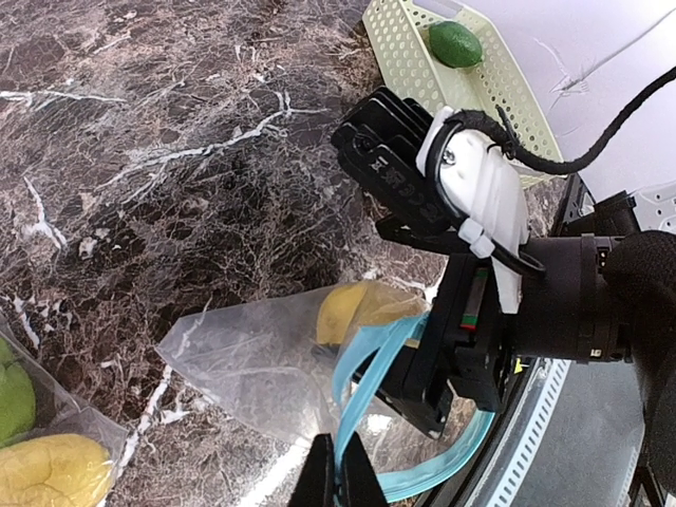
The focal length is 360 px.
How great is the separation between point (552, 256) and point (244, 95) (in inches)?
11.33

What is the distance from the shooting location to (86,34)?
0.836ft

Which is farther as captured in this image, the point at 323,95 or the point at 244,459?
the point at 323,95

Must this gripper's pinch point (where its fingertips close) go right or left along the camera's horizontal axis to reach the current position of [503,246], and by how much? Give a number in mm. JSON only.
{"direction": "right", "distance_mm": 60}

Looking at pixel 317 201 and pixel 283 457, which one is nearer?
pixel 283 457

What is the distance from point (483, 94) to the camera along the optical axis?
1.575ft

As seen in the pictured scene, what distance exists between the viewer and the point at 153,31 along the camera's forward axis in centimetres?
28.8

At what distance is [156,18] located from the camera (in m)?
0.29

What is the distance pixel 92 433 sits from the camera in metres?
0.16

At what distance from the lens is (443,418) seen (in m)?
0.14

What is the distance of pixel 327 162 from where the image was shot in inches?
12.79

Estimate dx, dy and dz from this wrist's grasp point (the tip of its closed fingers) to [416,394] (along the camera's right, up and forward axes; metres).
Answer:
(0.029, 0.003, 0.030)

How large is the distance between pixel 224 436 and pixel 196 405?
2.9 cm

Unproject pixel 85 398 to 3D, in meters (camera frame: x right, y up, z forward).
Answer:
(-0.159, -0.094, 0.187)

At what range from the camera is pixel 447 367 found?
0.439 feet

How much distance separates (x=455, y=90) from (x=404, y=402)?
1.544 feet

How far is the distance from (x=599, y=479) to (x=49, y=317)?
702mm

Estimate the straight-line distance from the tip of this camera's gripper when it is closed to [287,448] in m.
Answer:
0.17

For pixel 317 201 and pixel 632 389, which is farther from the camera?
pixel 632 389

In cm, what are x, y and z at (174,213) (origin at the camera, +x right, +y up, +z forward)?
(-11.4, 3.0, 25.1)

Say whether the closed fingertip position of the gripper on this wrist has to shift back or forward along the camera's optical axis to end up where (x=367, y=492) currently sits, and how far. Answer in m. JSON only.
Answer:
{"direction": "back", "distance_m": 0.030}

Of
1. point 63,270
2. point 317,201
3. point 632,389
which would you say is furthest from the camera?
point 632,389

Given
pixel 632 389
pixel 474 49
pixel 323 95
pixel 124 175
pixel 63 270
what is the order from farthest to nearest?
pixel 632 389 → pixel 474 49 → pixel 323 95 → pixel 124 175 → pixel 63 270

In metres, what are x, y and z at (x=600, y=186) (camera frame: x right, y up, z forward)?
(0.547, 0.138, 0.580)

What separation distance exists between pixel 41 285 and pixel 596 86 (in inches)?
30.74

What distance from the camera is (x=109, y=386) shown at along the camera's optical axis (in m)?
0.20

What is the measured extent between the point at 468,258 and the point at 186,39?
1.097 ft
